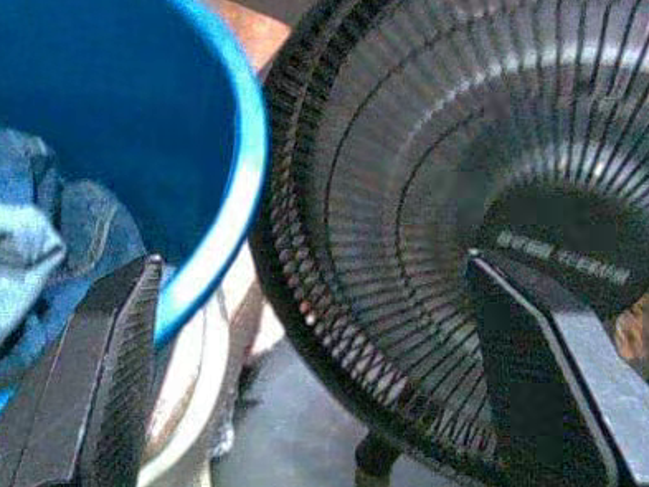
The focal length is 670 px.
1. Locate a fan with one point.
(511, 182)
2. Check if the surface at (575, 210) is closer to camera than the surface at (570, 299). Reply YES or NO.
NO
